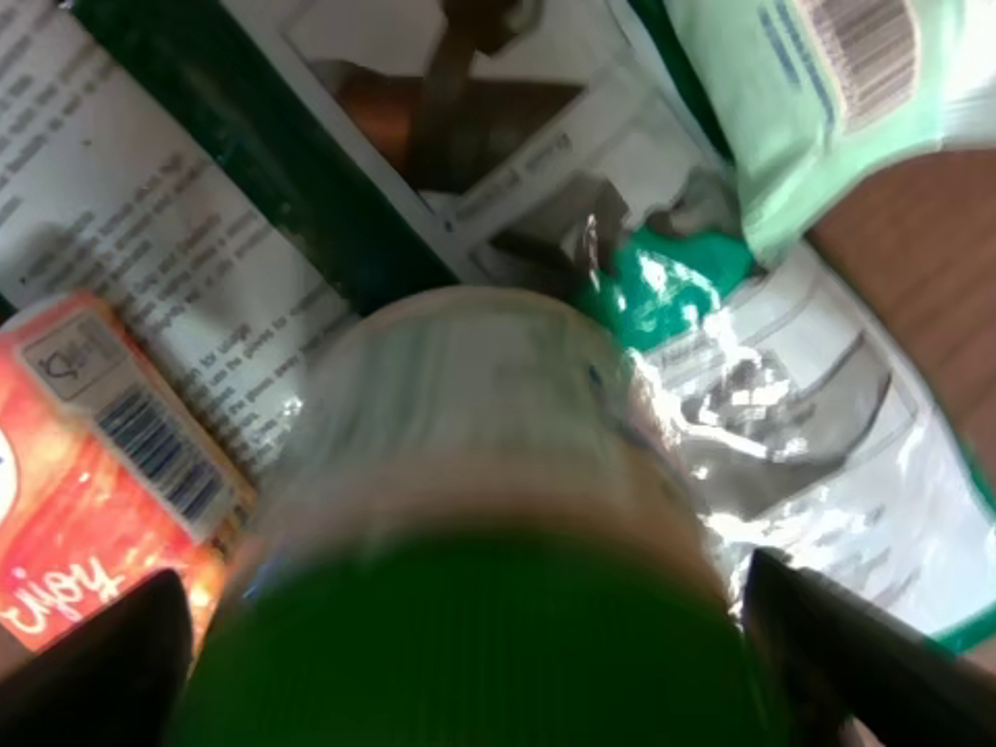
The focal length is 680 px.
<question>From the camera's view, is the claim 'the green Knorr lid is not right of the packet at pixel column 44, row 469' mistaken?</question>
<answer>yes</answer>
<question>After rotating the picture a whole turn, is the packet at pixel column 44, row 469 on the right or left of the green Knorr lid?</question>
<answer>left</answer>
